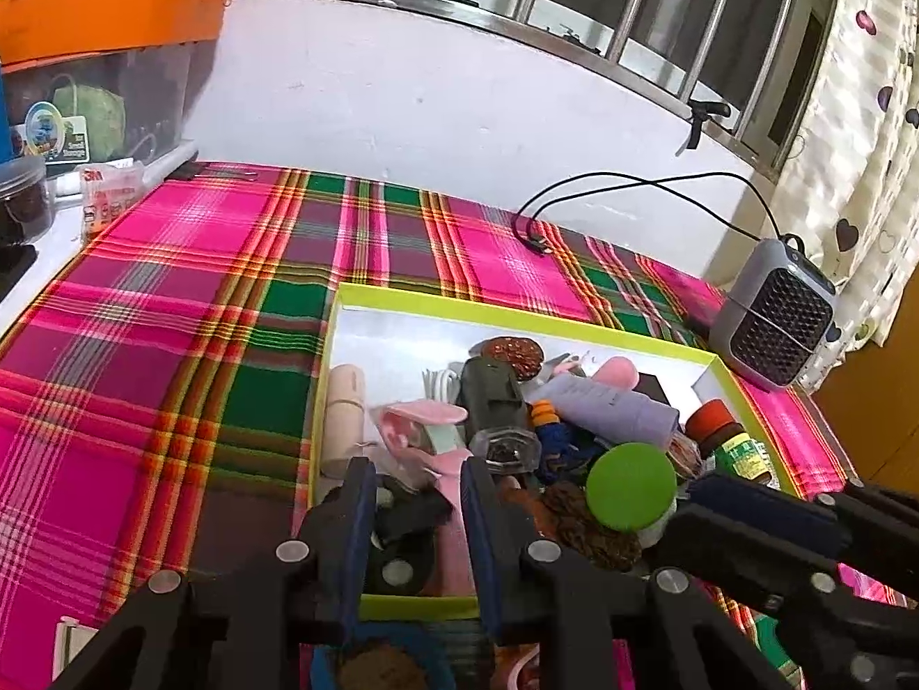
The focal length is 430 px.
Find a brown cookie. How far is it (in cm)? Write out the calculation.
Location: (521, 353)
Edge pixels: (494, 337), (539, 369)
Span in pixels = √((539 - 494)² + (369 - 337)²) = 55 px
Real span ≈ 3.0 cm
Depth = focal length × real span / span in pixels = 430 × 3.0 / 55 = 23.5 cm
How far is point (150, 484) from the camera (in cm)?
14.1
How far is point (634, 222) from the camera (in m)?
0.591
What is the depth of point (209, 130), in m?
0.450
